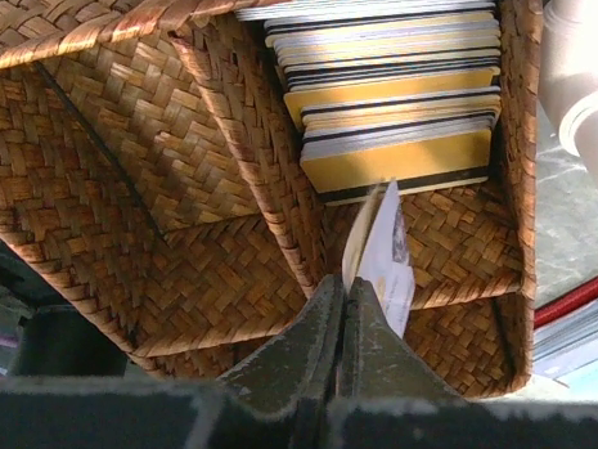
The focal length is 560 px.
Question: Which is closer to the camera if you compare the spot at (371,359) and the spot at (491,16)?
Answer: the spot at (371,359)

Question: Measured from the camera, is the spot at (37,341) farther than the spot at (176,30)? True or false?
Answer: true

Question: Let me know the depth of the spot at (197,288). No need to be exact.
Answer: ~29 centimetres

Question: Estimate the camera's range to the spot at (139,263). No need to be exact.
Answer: ~30 centimetres

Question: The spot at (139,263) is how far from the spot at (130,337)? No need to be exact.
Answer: ~4 centimetres

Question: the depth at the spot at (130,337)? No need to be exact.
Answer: ~27 centimetres

